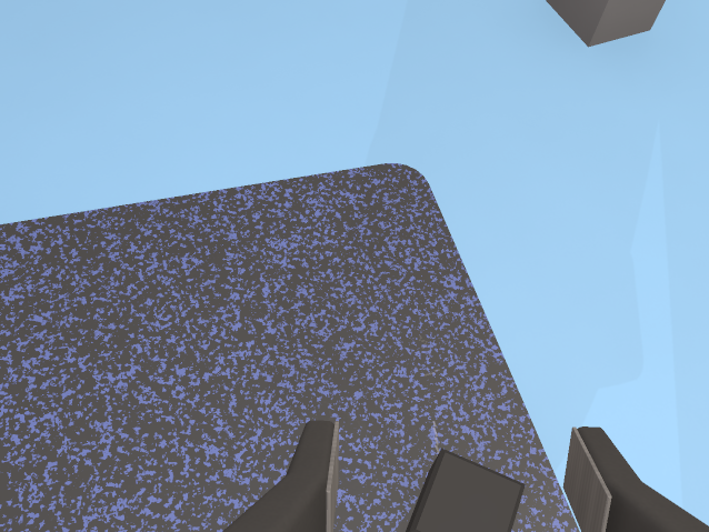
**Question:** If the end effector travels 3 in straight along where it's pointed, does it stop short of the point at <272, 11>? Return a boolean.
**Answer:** True

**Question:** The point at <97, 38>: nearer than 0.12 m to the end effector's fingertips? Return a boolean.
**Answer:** False

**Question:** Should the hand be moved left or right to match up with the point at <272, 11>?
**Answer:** left

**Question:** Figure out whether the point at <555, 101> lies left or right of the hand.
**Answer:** It's right for the point at <555, 101>.

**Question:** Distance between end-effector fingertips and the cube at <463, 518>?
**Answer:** I'd put it at 1.5 cm.

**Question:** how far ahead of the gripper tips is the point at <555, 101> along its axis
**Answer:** 13.2 cm from the fingertips.

